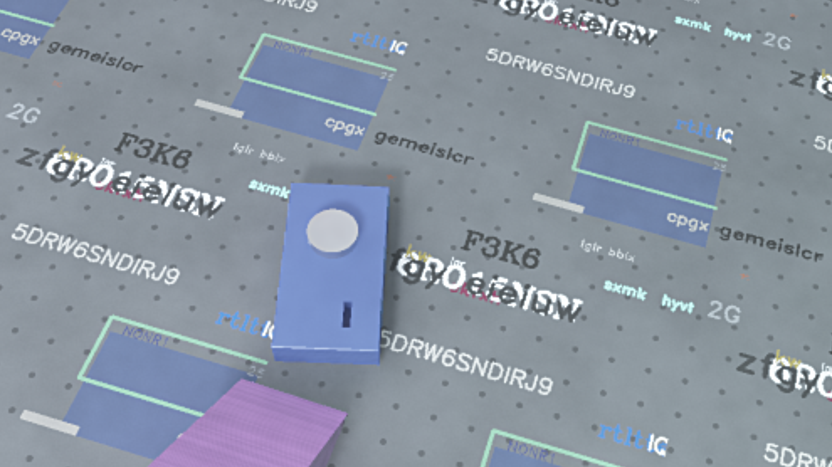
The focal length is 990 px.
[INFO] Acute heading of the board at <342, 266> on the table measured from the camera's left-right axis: 88 deg
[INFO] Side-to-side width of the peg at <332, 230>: 26 mm
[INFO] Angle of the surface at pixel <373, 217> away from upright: 90 deg
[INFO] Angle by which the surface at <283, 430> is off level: 41 deg
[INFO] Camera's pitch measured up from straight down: 32 deg
